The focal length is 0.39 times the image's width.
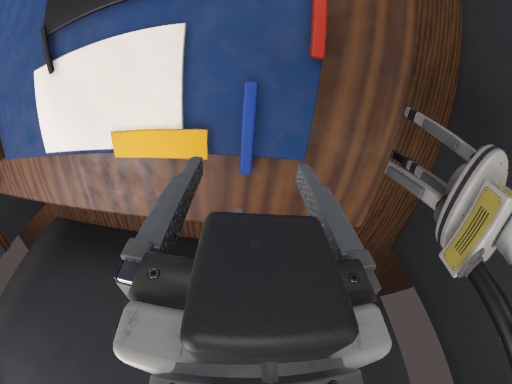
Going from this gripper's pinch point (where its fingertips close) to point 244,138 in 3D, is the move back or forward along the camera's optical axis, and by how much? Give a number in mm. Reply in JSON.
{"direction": "forward", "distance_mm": 121}

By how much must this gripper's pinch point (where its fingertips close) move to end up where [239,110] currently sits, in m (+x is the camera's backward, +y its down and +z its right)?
(-0.108, -0.100, -0.020)

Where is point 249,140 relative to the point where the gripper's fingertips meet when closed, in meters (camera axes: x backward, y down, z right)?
(-0.123, -0.057, -0.005)

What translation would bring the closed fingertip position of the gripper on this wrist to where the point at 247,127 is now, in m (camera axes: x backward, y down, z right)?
(-0.112, -0.074, -0.008)

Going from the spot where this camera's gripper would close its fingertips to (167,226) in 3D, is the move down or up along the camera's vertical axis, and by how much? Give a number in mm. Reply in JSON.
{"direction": "down", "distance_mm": 37}

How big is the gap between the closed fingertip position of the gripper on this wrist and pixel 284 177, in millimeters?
189

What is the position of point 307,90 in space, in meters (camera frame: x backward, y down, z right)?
(-0.260, -0.150, 0.076)

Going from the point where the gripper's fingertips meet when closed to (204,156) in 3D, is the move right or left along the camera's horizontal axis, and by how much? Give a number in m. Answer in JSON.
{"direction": "left", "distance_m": 0.076}

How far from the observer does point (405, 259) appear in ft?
4.624

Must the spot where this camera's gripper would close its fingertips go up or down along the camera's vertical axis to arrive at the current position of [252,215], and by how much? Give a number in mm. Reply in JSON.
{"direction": "down", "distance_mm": 26}

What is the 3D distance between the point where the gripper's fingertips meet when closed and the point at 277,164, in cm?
17.4

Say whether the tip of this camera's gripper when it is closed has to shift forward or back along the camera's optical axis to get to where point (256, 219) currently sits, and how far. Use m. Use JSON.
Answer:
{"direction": "back", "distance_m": 0.118}

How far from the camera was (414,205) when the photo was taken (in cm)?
137.1

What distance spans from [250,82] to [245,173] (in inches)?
5.63

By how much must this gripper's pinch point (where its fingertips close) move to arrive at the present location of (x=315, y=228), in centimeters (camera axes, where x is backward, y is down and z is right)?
(12.0, 2.9, 2.0)

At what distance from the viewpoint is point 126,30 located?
0.610 feet

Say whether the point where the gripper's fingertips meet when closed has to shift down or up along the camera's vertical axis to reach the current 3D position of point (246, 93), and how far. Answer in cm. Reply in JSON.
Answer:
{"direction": "up", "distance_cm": 11.7}

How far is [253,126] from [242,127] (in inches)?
0.64

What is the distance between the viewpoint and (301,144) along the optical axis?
12.09 inches

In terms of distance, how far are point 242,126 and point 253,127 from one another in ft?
0.053
